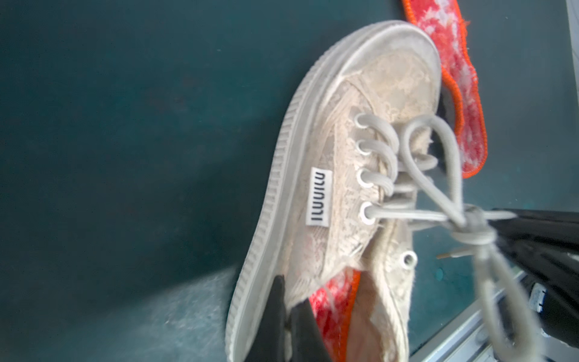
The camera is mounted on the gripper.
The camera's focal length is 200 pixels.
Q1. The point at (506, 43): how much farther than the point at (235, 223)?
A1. approximately 124 mm

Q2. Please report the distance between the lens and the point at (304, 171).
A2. approximately 109 mm

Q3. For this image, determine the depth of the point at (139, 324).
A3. approximately 114 mm

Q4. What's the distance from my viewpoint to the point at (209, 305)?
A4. approximately 128 mm

